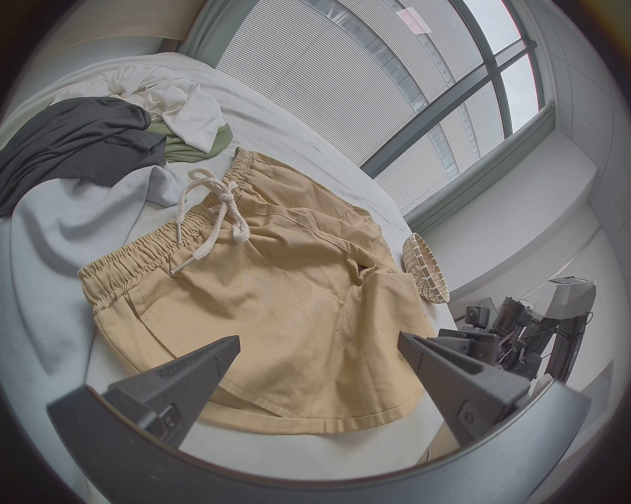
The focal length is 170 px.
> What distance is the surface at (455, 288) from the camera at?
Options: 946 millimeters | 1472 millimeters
1472 millimeters
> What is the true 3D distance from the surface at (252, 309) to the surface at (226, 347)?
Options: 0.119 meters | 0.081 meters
0.081 meters
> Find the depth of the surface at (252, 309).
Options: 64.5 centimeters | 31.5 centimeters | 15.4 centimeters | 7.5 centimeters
15.4 centimeters
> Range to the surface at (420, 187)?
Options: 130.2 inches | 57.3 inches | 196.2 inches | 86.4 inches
57.3 inches
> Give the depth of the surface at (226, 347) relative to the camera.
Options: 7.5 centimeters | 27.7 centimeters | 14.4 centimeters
7.5 centimeters
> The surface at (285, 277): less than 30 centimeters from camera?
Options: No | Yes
Yes
